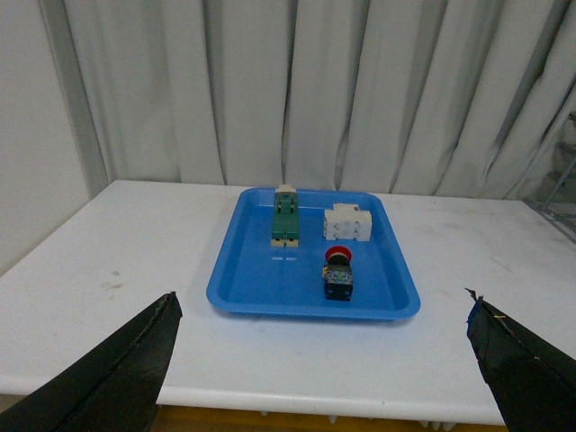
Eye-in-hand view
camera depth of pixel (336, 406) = 35 cm
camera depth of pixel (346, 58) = 59 cm
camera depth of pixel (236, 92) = 63 cm
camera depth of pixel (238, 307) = 41 cm
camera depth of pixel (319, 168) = 72 cm
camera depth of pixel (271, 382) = 37 cm
